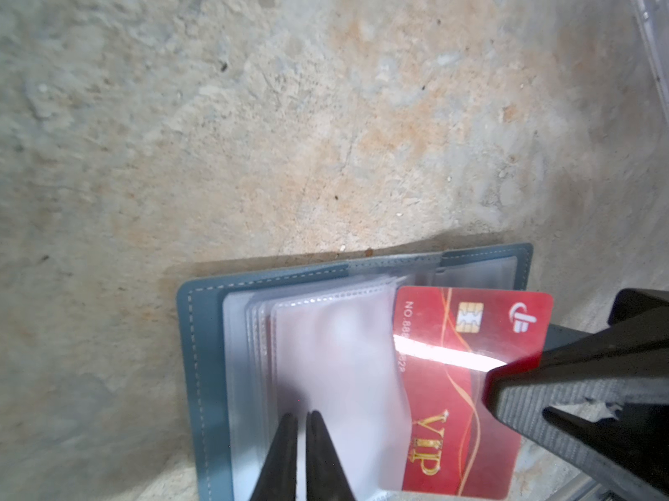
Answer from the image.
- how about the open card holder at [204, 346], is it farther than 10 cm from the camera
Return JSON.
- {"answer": false}
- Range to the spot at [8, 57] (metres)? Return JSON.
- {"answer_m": 0.06}
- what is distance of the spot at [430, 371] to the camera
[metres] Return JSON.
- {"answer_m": 0.11}
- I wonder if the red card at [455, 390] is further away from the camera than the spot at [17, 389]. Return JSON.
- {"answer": true}
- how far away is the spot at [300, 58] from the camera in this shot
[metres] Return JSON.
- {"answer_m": 0.09}
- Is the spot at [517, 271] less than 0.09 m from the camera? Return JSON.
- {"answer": false}
